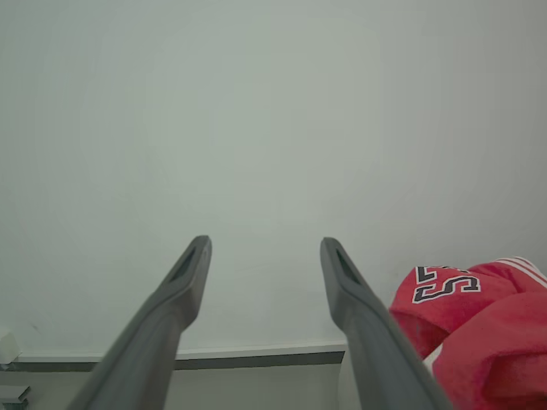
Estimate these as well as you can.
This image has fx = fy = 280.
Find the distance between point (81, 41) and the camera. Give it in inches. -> Roughly 21.6 in from the viewpoint.
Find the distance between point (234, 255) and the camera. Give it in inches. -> Roughly 25.6 in from the viewpoint.
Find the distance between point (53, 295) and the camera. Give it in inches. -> Roughly 28.7 in from the viewpoint.
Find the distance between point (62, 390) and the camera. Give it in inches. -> Roughly 28.9 in from the viewpoint.
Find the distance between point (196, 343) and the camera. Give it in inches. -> Roughly 28.9 in from the viewpoint.
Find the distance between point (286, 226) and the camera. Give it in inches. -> Roughly 24.4 in from the viewpoint.
